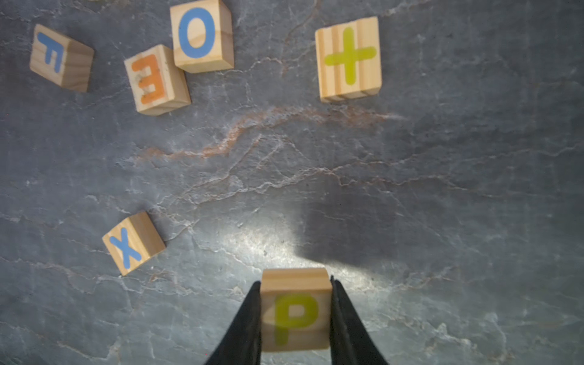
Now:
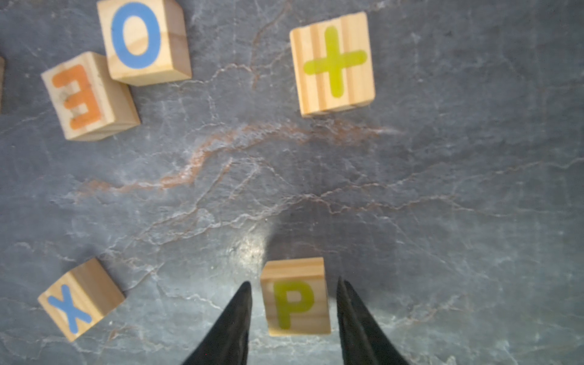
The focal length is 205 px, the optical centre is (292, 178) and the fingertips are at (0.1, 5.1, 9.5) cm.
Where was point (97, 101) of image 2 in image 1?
[163, 82]
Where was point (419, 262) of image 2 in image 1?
[416, 233]
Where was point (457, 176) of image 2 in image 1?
[453, 158]
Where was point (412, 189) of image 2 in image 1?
[412, 168]
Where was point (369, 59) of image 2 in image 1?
[378, 54]
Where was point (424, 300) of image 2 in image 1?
[419, 269]
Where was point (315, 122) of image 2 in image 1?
[331, 107]
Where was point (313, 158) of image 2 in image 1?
[328, 137]
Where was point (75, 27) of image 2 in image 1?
[148, 26]
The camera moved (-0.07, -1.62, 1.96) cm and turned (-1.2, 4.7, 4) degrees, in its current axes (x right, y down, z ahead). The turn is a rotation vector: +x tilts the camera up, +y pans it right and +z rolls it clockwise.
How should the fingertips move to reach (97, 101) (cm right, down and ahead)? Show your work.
Same point in image 1: (163, 82)
Lens distortion: small
Corrected for the turn = (163, 82) rotated by (1.2, -4.7, -4) degrees = (130, 81)
Shift in x = 130 - 97 = 33 px
Pixels from centre = 130 - 292 = -162 px
Depth = (focal length * move right - pixels from centre * move ahead) / shift = (205 * (-0.07) - (-162) * 1.96) / 33 = (-14.35 - (-317.52)) / 33 = 303.17 / 33 = 9.2 cm
Right of the camera ≈ -8.8 cm
Down from the camera ≈ -3.2 cm
Offset = (right, down, depth) - fingertips = (-8.8, -3.2, 9.2) - (0.1, 5.1, 9.5) = (-8.9, -8.3, -0.3) cm
Is that point where the fingertips would close? no
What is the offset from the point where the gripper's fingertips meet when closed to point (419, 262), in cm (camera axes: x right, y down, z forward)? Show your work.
Same point in image 1: (416, 233)
Lens distortion: small
Corrected for the turn = (416, 233) rotated by (1.2, -4.7, -4) degrees = (397, 218)
Shift in y = 218 - 262 = -44 px
Pixels from centre = 218 - 178 = 40 px
Depth = (focal length * move down - pixels from centre * move ahead) / shift = (205 * (-1.62) - 40 * 1.96) / (-44) = (-332.1 - 78.4) / (-44) = -410.5 / (-44) = 9.3 cm
Right of the camera ≈ 5.8 cm
Down from the camera ≈ 3.6 cm
Offset = (right, down, depth) - fingertips = (5.8, 3.6, 9.3) - (0.1, 5.1, 9.5) = (5.7, -1.5, -0.2) cm
Is that point where the fingertips would close? no
